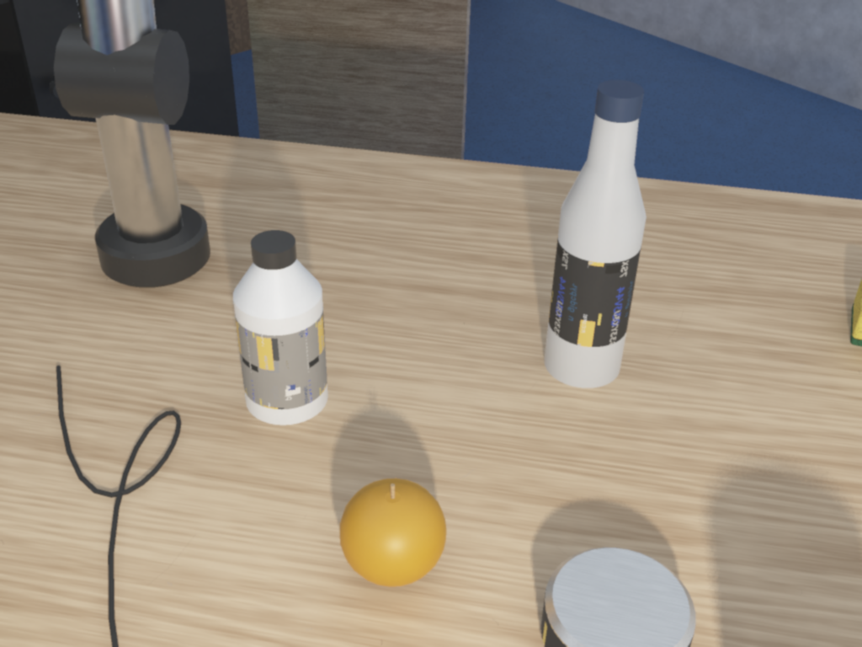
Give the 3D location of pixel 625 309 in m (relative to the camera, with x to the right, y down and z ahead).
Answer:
(0.144, -0.010, 0.732)

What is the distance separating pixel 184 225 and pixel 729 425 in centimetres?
48.9

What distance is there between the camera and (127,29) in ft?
2.458

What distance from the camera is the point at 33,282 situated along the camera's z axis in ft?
2.834

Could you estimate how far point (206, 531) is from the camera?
2.110 feet

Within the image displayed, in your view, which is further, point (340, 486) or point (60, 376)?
point (60, 376)

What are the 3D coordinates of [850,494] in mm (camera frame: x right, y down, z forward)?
(287, 117, 680)

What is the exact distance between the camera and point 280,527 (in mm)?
647

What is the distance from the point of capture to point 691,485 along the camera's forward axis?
0.684m

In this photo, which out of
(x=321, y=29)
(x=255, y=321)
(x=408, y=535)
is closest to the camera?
(x=408, y=535)

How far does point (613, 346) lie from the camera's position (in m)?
0.747

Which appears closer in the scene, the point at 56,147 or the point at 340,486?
the point at 340,486

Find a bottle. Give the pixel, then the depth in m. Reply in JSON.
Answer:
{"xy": [280, 333], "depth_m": 0.675}

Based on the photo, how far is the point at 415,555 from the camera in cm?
57.8

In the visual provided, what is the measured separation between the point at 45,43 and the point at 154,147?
0.755 metres

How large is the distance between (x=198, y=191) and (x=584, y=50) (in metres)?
2.607

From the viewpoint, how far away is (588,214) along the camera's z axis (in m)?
0.682

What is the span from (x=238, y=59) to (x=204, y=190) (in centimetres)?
239.9
